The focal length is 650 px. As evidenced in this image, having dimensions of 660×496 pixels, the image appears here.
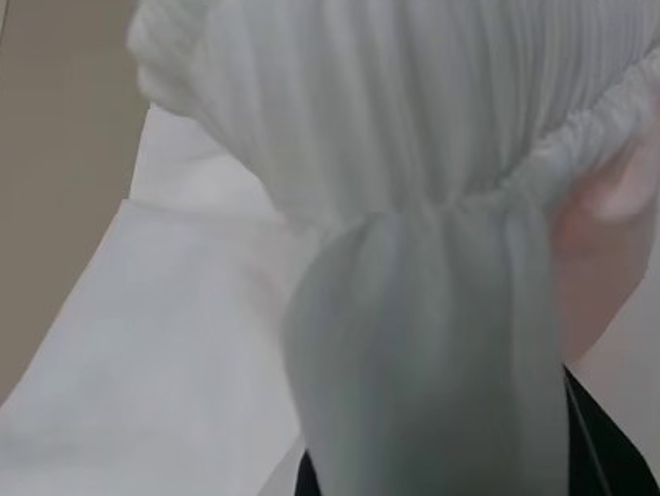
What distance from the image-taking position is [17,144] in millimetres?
296

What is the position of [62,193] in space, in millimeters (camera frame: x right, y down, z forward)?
(-106, -21, 266)

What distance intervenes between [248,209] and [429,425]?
6.77 inches

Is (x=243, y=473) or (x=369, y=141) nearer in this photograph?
(x=369, y=141)

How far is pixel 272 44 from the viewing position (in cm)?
6.4

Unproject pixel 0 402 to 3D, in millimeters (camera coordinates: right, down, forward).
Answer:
(-115, 54, 230)

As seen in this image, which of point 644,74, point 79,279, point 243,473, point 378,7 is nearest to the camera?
point 378,7

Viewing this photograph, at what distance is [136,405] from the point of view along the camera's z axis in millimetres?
207

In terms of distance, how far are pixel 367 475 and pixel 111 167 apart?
225mm

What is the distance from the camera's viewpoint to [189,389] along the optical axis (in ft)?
0.669

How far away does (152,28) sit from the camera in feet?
0.252

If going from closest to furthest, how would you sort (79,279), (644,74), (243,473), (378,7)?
(378,7) < (644,74) < (243,473) < (79,279)

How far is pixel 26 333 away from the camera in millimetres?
241

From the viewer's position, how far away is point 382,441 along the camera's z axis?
6.1 centimetres

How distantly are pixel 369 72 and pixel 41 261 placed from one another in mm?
223

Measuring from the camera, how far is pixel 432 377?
0.062 meters

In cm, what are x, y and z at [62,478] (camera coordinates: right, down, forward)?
(-8.3, 7.3, 20.2)

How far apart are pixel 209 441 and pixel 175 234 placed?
0.078m

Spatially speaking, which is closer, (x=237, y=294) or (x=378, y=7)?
(x=378, y=7)

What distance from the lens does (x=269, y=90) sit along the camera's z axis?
0.066 metres

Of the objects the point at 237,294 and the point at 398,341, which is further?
the point at 237,294

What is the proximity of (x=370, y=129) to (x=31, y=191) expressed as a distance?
246mm
